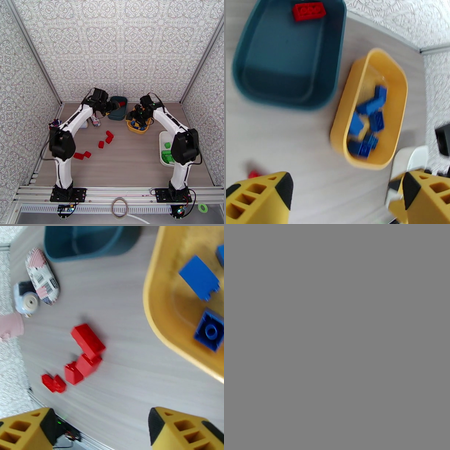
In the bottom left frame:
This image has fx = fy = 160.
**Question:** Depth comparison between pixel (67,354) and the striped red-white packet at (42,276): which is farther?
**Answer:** pixel (67,354)

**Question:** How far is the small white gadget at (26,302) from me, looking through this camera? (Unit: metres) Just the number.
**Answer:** 0.344

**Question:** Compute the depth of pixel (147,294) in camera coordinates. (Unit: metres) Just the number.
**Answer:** 0.142

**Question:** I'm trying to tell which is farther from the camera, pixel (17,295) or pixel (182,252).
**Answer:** pixel (17,295)

